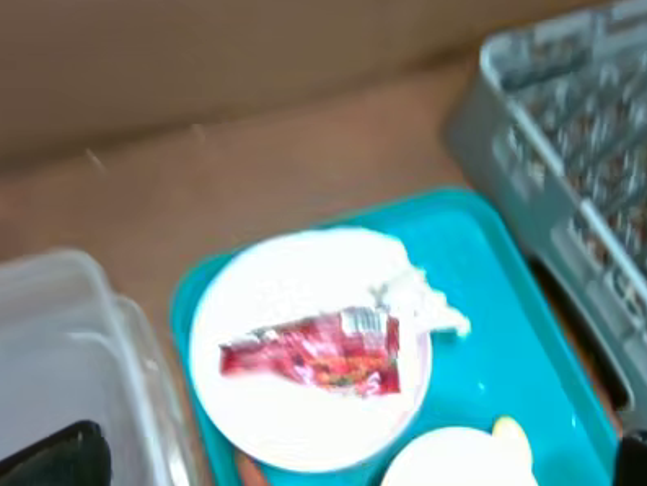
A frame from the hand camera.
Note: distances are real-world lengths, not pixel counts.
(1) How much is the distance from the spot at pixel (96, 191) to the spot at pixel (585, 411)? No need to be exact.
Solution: 458 millimetres
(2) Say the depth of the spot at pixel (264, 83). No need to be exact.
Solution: 505 millimetres
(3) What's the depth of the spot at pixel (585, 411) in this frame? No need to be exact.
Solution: 424 millimetres
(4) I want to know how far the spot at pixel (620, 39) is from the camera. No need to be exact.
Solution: 538 millimetres
